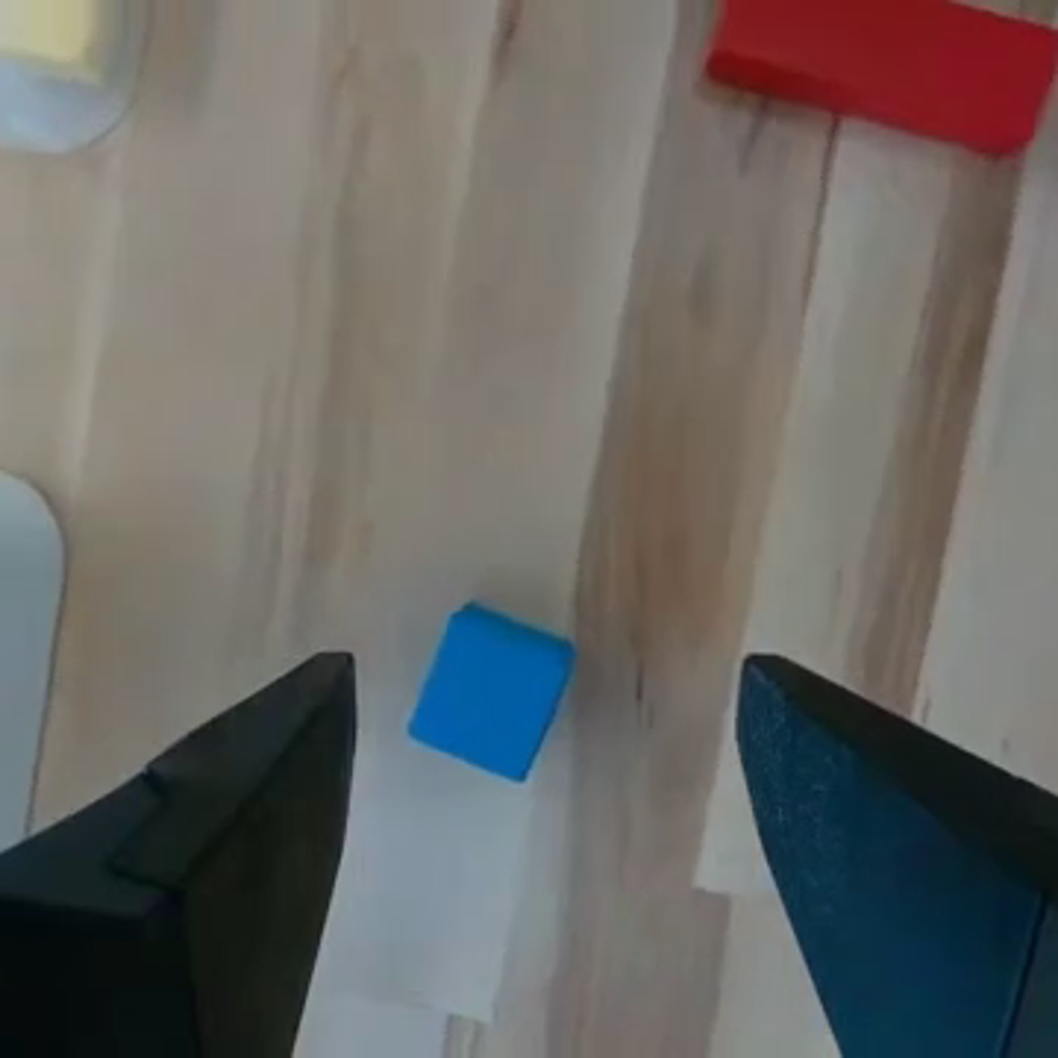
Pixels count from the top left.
the small blue cube breadth - 29 millimeters
